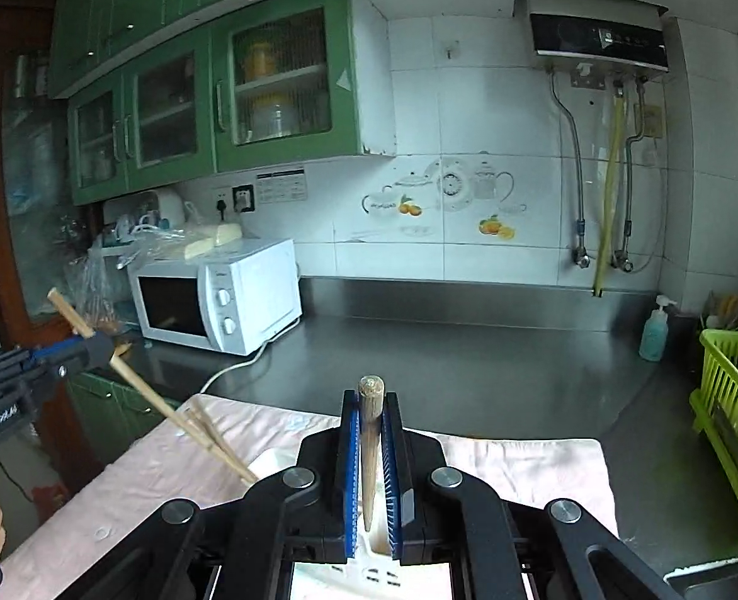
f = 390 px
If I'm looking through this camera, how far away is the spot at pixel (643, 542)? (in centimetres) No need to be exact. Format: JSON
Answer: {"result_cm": 34}
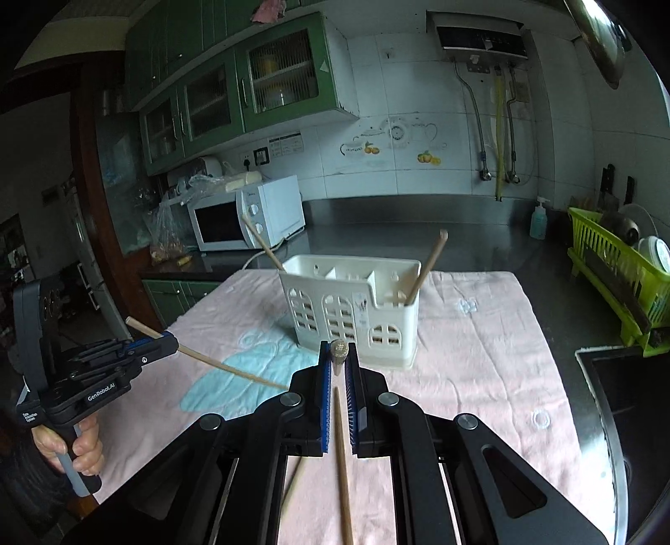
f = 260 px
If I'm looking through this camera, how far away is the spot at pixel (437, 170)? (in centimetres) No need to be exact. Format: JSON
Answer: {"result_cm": 95}
